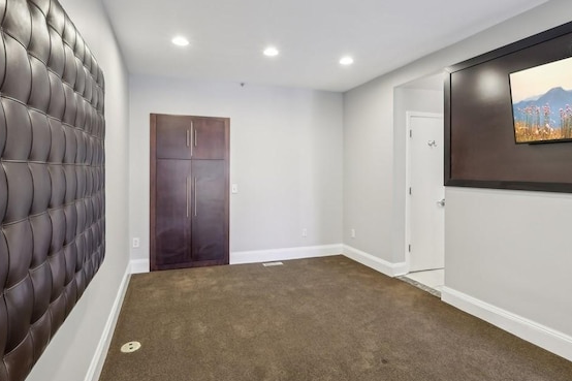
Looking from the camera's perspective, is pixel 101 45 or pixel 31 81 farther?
pixel 101 45

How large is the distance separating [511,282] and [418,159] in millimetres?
1923

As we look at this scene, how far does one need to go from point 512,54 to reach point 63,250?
3348mm

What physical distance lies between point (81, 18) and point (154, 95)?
8.81 feet

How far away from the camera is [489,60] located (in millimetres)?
2846

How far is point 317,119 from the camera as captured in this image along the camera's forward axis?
16.7ft

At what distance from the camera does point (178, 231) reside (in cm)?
443

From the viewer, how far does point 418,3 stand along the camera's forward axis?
2.40 metres

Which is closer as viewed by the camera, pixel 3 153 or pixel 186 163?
pixel 3 153

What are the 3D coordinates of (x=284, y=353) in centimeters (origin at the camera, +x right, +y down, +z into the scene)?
(-1, 118, 241)

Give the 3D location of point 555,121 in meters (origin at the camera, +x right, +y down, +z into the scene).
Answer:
(1.95, -0.50, 2.36)

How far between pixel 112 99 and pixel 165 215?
2036 mm

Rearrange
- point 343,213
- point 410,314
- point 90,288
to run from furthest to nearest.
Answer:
point 343,213 → point 410,314 → point 90,288

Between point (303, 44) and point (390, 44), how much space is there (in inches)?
34.4

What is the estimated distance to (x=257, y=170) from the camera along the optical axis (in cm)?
479

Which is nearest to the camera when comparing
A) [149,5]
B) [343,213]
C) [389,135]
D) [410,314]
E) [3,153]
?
[3,153]

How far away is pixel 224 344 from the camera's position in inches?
99.5

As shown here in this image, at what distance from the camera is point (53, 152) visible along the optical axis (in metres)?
1.11

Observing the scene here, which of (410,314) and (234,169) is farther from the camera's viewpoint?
(234,169)

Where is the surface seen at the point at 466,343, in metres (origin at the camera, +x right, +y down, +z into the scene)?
(1.39, 1.18, 2.58)

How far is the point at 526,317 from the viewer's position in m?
2.67

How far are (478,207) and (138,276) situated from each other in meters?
3.92

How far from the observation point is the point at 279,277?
4141 millimetres
